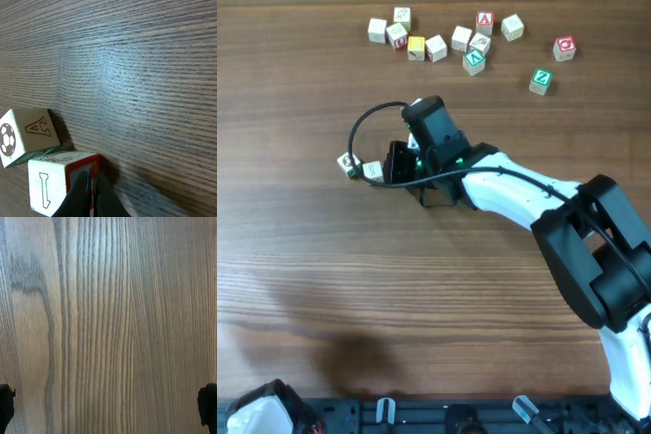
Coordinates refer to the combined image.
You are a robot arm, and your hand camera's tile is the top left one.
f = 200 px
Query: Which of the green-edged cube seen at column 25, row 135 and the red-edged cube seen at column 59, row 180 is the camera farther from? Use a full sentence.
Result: Looking at the green-edged cube seen at column 25, row 135 and the red-edged cube seen at column 59, row 180, the one further back is the green-edged cube.
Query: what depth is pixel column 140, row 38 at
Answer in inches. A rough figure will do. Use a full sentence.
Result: The estimated depth of pixel column 140, row 38 from the camera is 4 in.
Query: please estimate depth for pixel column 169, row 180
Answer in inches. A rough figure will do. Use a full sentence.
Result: In this image, the depth of pixel column 169, row 180 is roughly 4 in.
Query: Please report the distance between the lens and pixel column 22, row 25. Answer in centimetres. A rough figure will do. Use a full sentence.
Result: Measured from the camera, pixel column 22, row 25 is 16 cm away.
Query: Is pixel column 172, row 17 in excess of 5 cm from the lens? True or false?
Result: true
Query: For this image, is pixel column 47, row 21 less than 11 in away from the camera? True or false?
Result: true
